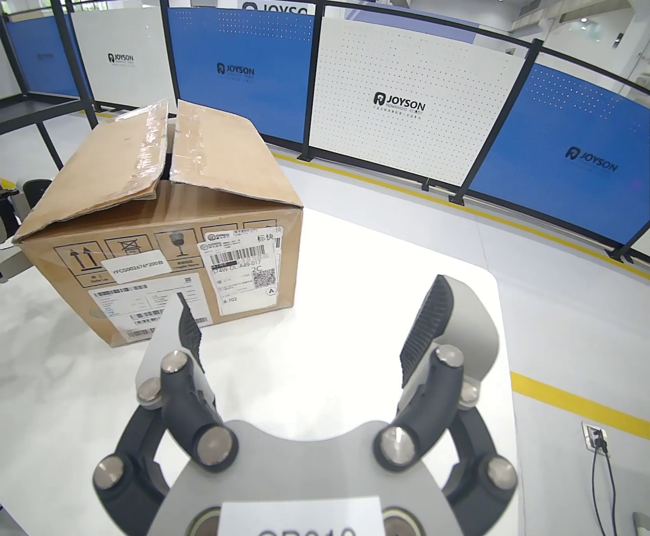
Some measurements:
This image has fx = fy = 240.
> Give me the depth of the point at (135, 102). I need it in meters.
2.673 m
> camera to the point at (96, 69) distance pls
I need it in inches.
98.6 in
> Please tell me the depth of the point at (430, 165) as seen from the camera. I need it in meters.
2.160 m
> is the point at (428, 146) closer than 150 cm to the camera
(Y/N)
N
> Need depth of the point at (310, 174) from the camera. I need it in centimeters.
215.4 cm
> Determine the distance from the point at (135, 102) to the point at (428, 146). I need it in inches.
128.7 in
